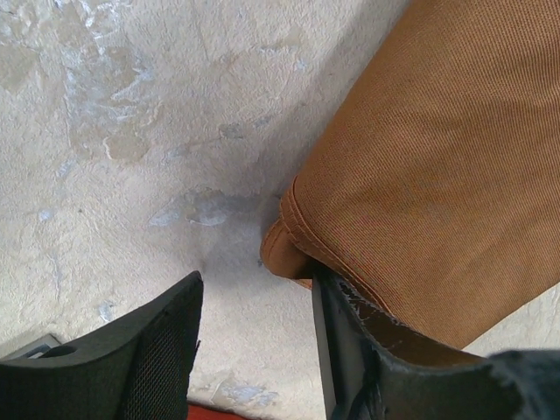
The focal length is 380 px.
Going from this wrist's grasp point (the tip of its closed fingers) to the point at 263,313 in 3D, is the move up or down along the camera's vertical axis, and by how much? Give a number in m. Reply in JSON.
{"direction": "down", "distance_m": 0.020}

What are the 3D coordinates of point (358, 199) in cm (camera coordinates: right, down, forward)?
(2.2, -0.3, 10.7)

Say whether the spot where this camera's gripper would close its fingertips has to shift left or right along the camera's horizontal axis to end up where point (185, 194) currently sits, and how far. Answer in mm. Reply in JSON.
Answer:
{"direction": "left", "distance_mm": 27}

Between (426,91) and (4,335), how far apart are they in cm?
19.8

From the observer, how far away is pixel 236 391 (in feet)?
0.665

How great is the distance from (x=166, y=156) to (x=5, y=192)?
5.8 cm

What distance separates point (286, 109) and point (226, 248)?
0.059 meters

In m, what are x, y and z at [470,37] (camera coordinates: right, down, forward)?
(0.044, -0.040, 0.087)

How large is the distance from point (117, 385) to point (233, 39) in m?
0.090

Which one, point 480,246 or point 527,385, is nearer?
point 527,385

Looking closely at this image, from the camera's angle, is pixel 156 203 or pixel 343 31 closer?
pixel 343 31

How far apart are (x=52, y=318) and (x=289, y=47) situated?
0.495 feet

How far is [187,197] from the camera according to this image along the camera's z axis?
134 millimetres

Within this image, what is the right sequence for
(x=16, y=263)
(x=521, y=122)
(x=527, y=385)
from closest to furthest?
(x=527, y=385) < (x=521, y=122) < (x=16, y=263)

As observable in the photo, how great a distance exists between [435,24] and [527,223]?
0.076 metres

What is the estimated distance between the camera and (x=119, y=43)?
10.5 cm

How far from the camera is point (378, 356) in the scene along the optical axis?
67 millimetres

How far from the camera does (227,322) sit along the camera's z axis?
0.563ft

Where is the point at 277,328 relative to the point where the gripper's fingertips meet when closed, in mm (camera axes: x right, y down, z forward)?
(6, 29, 27)

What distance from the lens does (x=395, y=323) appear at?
92 millimetres

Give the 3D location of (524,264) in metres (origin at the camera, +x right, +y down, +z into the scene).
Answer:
(0.088, 0.020, 0.133)

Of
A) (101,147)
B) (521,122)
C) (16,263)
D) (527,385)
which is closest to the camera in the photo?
(527,385)

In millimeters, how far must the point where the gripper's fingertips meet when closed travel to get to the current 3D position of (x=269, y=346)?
53

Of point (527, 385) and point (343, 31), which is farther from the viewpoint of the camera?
point (343, 31)

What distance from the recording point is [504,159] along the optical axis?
0.107 metres

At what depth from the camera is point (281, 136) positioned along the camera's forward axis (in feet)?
0.403

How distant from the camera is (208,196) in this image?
0.134m
